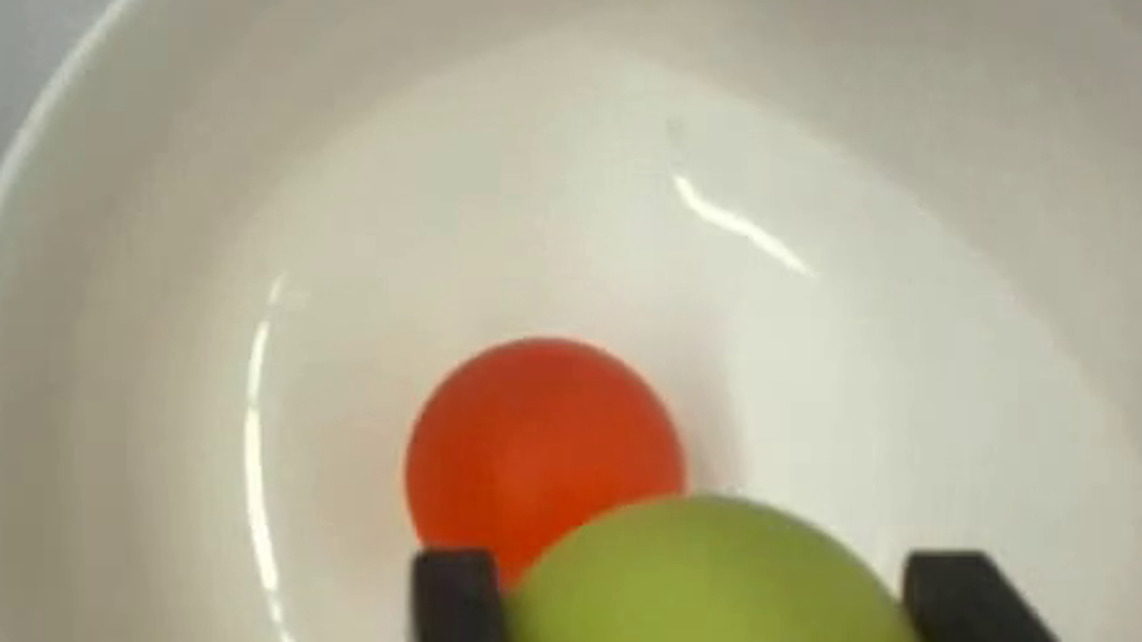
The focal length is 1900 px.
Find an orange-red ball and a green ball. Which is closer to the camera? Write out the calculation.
Orange-red ball: at (547, 438), depth ≈ 26.1 cm
Green ball: at (708, 632), depth ≈ 15.5 cm
Compare the depths: 15.5 < 26.1
Closer to the camera: green ball
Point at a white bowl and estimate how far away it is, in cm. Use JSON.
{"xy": [697, 63], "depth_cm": 27.1}
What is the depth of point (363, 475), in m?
0.291
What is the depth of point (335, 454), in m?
0.291
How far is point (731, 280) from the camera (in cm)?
28.4
